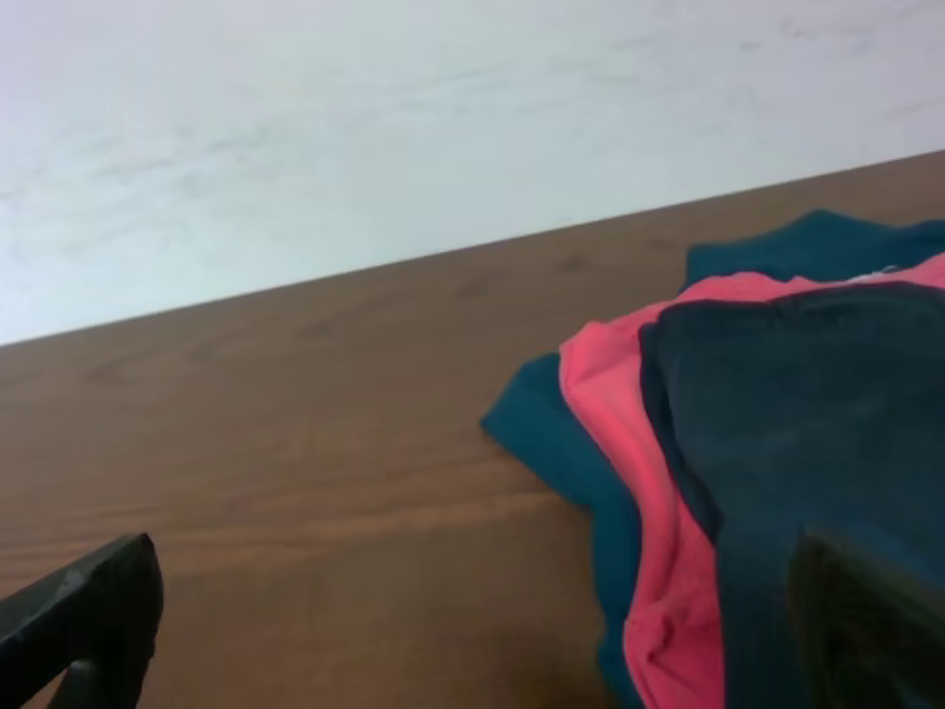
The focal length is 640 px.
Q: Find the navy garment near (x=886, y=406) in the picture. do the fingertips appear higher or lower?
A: The fingertips are lower in the picture.
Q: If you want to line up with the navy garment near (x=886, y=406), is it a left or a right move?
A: For the navy garment near (x=886, y=406), it's right.
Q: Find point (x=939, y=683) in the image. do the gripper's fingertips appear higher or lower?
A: In the image, the gripper's fingertips appear higher than point (x=939, y=683).
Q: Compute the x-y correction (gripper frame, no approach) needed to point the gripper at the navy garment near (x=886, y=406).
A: Go 18 cm to the right and 7 cm down.
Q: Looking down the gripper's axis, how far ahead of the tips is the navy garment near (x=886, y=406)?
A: The navy garment near (x=886, y=406) is 17 cm ahead.
